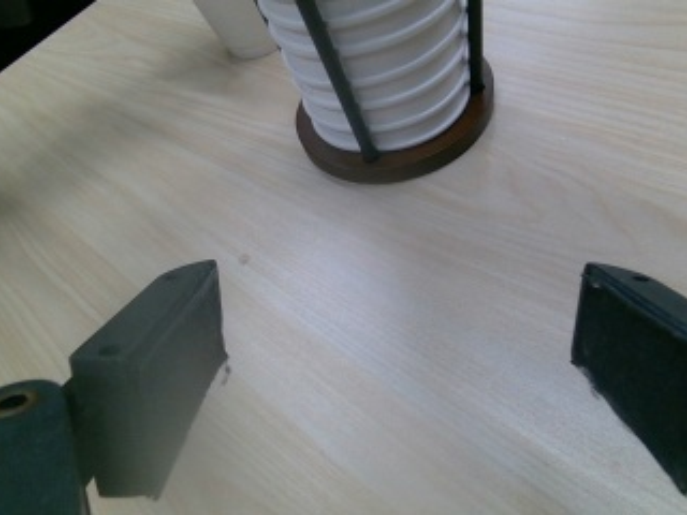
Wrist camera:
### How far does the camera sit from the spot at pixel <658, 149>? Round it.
Roughly 20 centimeters.

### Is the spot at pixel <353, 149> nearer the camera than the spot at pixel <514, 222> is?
No.

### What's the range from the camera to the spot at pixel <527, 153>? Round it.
Roughly 21 centimeters.

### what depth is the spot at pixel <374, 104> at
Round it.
Roughly 20 centimeters.

